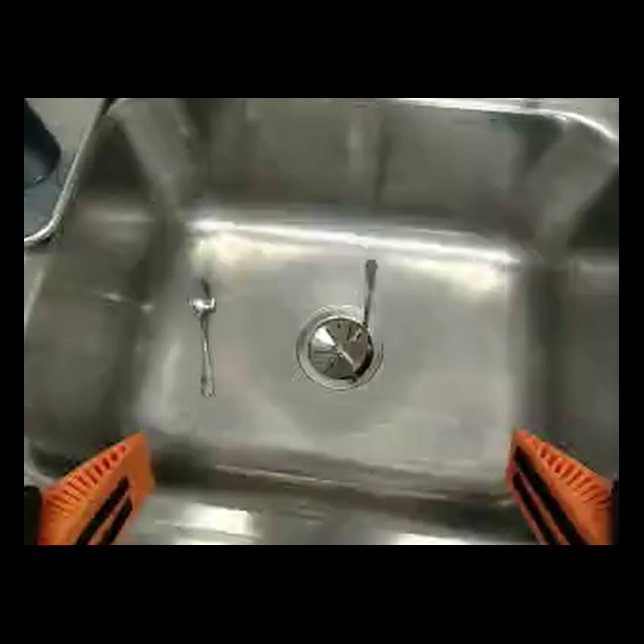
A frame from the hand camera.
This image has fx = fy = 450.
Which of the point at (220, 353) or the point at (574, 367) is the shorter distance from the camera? point at (574, 367)
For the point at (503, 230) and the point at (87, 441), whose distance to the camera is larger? point at (503, 230)
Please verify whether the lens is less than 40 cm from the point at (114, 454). yes
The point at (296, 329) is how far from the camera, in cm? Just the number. 61.3
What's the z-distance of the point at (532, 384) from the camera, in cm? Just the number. 55.2
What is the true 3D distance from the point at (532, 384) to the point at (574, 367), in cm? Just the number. 7.5
